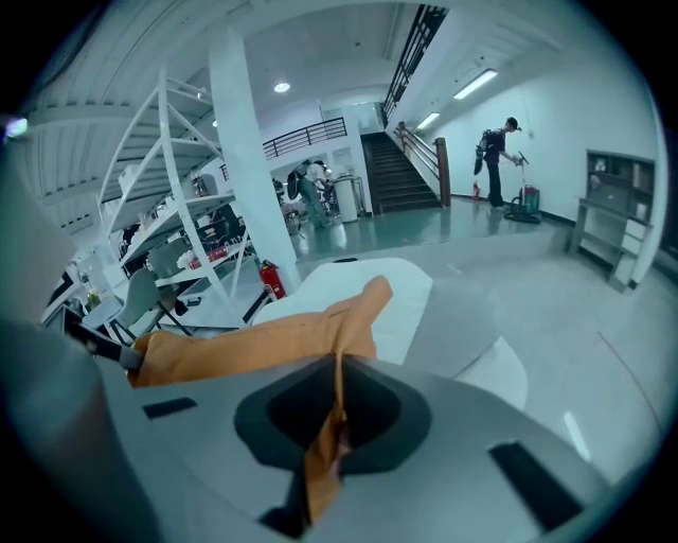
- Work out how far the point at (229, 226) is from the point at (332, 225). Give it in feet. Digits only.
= 7.0
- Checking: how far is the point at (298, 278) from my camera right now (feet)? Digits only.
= 4.7
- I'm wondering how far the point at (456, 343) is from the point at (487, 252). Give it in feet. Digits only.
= 4.4
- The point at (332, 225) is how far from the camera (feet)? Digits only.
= 8.9
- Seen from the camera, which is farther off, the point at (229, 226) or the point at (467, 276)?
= point at (229, 226)
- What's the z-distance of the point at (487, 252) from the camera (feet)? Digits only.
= 3.7
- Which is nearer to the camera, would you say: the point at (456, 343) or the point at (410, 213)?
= point at (456, 343)
